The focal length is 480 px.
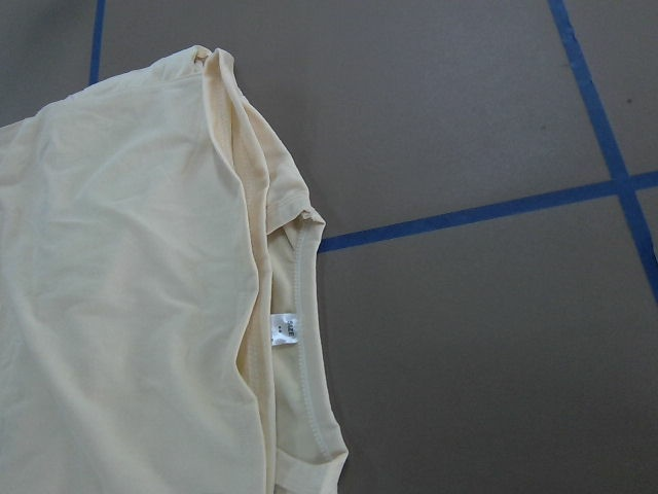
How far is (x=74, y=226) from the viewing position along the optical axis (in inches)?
15.43

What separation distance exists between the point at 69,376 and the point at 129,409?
5.5 centimetres

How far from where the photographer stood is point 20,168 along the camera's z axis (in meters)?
0.436

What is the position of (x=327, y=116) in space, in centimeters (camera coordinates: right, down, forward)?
(-0.2, -9.9, 36.4)

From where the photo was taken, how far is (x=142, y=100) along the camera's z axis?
0.421 meters

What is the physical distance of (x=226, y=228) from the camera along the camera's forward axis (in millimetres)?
353

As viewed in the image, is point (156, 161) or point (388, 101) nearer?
point (388, 101)

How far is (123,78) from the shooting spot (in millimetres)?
437

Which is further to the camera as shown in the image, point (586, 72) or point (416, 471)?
point (586, 72)

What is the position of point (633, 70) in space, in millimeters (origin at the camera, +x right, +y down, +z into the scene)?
(201, -116, 313)

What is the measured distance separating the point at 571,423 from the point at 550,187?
0.141 metres

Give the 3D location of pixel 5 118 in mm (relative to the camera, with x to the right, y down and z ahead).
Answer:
(-319, -125, 466)

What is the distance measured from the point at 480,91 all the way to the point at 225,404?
27.7 centimetres

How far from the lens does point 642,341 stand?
0.261m

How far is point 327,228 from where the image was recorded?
334 millimetres

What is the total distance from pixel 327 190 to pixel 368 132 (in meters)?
0.054

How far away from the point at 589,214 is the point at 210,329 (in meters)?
0.256

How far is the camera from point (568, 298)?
0.278 meters

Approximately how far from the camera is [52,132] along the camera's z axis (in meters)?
0.439

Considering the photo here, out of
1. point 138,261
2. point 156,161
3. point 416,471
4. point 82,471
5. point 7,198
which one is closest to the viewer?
point 416,471

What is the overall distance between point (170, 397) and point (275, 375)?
0.074m

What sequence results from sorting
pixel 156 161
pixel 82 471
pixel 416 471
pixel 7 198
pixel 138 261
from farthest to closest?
pixel 7 198 → pixel 156 161 → pixel 138 261 → pixel 82 471 → pixel 416 471

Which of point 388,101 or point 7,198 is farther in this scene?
point 7,198
